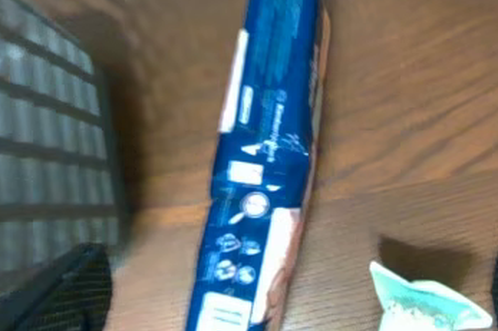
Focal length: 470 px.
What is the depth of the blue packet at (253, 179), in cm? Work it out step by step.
Real size: about 6.7 cm
Edge pixels: (212, 172), (308, 189)
Size in pixels = sqrt((308 - 212)^2 + (189 - 172)^2) = 97 px
Depth = focal length * real size / size in pixels = 470 * 6.7 / 97 = 32.5 cm
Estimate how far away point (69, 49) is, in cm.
35.2
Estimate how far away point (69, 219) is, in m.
0.290
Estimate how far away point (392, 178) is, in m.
0.370
